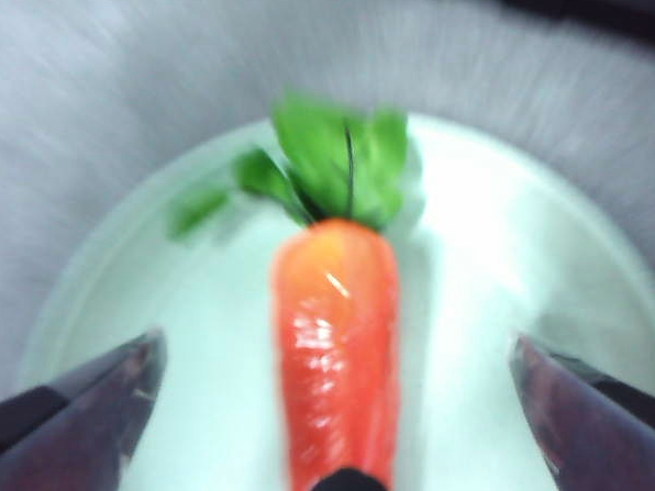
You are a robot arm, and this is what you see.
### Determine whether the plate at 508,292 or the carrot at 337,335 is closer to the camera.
The carrot is closest.

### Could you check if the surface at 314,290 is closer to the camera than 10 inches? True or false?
true

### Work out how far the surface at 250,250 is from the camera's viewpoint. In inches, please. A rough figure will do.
It's 8 inches away.

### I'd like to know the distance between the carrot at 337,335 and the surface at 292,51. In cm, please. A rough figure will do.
About 14 centimetres.

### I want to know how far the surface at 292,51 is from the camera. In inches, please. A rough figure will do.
About 9 inches.

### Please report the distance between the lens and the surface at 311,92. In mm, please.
I'd estimate 211 millimetres.

